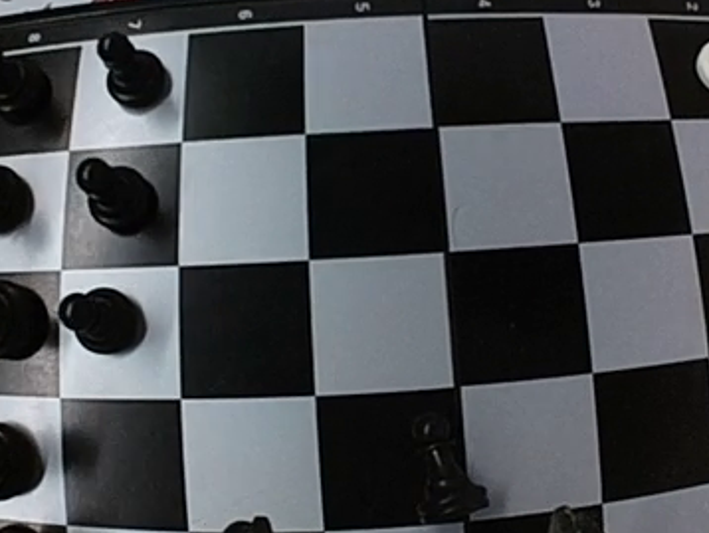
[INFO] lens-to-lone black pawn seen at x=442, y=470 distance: 14.2cm.
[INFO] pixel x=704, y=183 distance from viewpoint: 15.9cm.
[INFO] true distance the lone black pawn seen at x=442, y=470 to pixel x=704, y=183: 9.9cm.
